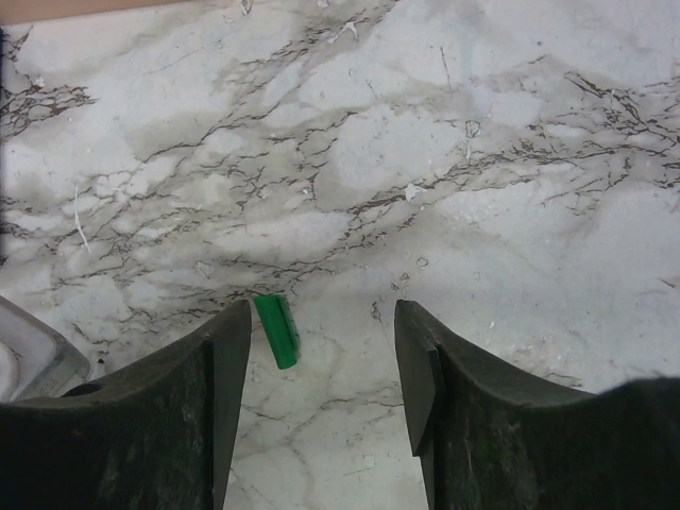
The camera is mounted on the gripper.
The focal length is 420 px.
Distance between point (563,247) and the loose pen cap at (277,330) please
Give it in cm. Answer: They're about 15.2 centimetres apart.
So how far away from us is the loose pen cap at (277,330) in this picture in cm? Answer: Estimated at 22.2 centimetres.
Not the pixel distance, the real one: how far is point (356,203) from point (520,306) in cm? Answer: About 9.9 centimetres apart.
